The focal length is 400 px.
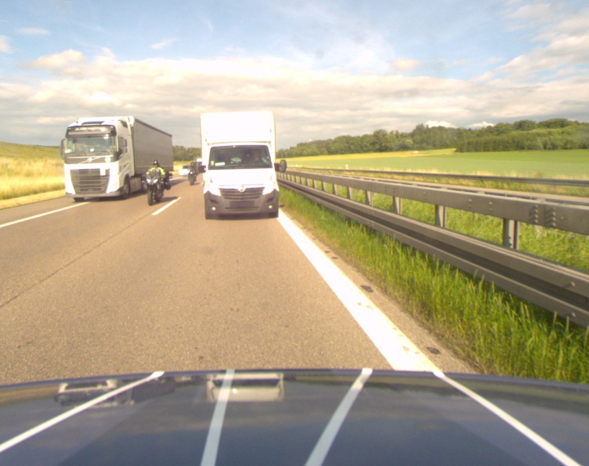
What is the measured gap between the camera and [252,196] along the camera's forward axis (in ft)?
35.1

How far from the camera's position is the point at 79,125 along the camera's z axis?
16085mm

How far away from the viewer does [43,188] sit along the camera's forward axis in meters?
23.7

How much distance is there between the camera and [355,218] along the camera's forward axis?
24.2 ft

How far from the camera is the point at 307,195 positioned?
1196 cm

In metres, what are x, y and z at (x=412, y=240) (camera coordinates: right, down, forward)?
(1.35, 0.05, 5.18)

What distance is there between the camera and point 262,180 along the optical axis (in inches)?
427

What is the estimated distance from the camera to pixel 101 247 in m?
7.91

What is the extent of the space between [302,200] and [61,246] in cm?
728

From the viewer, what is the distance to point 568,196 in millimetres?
21296

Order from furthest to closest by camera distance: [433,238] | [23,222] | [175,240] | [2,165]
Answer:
1. [2,165]
2. [23,222]
3. [175,240]
4. [433,238]

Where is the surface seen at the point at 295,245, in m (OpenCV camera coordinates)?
(-0.04, 0.22, 8.26)

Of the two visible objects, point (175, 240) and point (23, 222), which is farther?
point (23, 222)

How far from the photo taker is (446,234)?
246 inches

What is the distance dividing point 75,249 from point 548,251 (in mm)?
7591

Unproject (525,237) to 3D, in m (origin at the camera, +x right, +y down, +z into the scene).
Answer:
(1.80, 0.00, 3.63)

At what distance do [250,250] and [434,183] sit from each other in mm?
26806

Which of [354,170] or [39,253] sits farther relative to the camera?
[354,170]

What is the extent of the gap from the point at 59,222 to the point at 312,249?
825 cm

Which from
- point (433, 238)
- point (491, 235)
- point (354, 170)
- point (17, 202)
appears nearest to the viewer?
point (491, 235)

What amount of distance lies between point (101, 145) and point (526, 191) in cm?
2242

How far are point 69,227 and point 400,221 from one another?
28.2 feet

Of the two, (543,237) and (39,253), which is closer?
(543,237)
